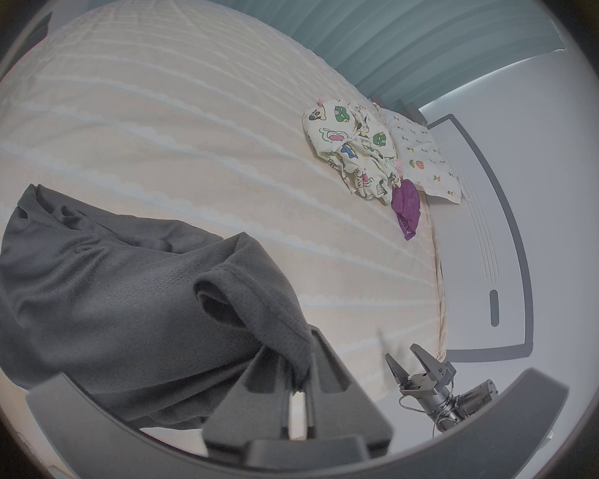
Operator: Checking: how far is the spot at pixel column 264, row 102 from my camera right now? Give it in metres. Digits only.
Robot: 0.270
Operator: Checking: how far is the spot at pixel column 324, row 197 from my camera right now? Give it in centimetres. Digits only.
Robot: 29.2
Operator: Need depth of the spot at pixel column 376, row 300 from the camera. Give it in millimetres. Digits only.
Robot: 318
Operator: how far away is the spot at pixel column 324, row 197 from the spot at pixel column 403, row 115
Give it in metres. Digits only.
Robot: 1.460
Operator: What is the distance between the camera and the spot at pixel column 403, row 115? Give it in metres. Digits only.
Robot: 1.056
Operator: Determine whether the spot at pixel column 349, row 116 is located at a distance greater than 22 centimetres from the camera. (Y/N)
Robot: Y
